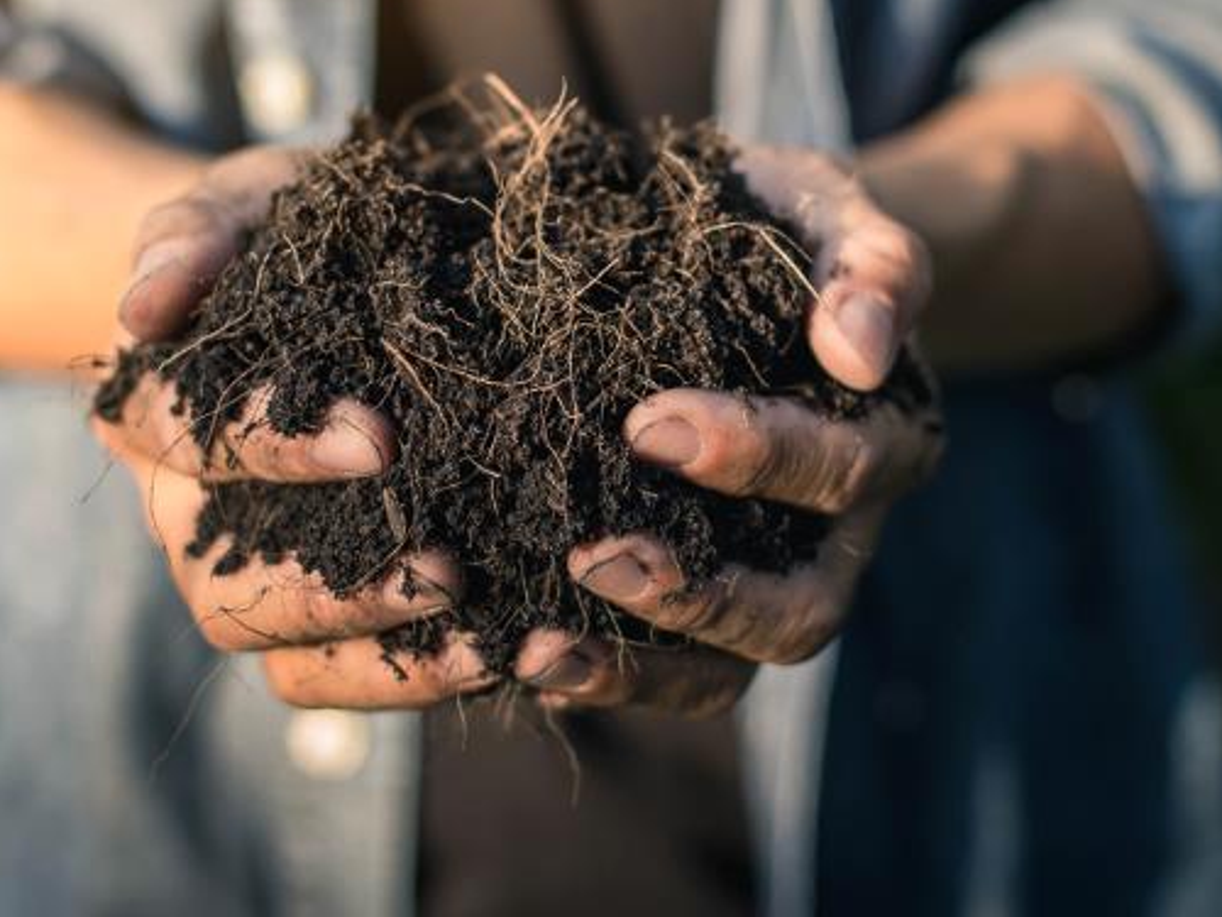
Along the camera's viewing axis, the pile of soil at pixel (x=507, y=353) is 46.0 centimetres out.
